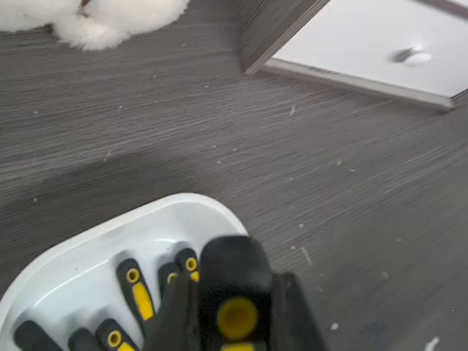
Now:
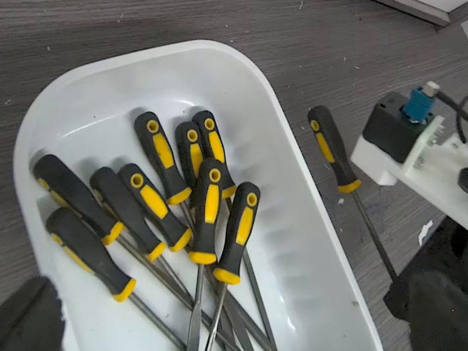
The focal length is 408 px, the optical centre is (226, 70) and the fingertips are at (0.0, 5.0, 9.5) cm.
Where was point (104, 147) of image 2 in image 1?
[86, 299]
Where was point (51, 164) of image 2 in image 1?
[29, 332]
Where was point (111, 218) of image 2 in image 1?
out of view
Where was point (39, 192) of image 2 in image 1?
out of view
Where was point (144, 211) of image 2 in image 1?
out of view
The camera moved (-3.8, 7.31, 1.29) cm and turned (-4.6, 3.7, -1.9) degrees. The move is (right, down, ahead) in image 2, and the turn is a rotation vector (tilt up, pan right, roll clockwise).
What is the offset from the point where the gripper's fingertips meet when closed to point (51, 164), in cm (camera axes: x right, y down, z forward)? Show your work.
Same point in image 1: (29, 332)
Lens distortion: small, but non-square pixels can throw off triangulation
Depth ≈ 22.9 cm
Right of the camera ≈ -9.8 cm
Down from the camera ≈ 5.0 cm
From the fingertips = (right, down, depth) - fingertips = (-9.8, 5.0, 22.9) - (0.0, 5.0, 9.5) = (-9.8, 0.0, 13.4) cm
Would closing now pinch that exact spot? no
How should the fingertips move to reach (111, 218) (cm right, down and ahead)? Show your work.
Same point in image 1: out of view, so can't triangulate
Depth ≈ 23.8 cm
Right of the camera ≈ -6.7 cm
Down from the camera ≈ 8.2 cm
From the fingertips = (right, down, depth) - fingertips = (-6.7, 8.2, 23.8) - (0.0, 5.0, 9.5) = (-6.7, 3.2, 14.3) cm
Would closing now pinch that exact spot? no
